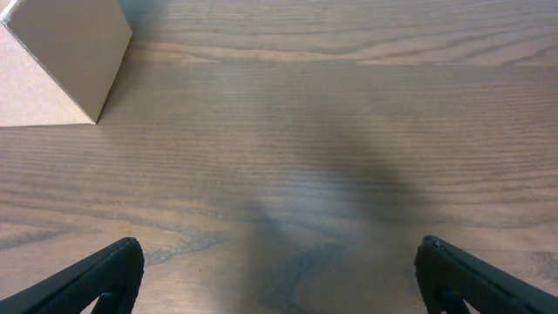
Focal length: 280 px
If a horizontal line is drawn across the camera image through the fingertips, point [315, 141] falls above it.
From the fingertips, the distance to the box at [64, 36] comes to 23.5 centimetres.
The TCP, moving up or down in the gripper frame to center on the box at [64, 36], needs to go 6.5 centimetres up.
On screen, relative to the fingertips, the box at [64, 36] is higher.
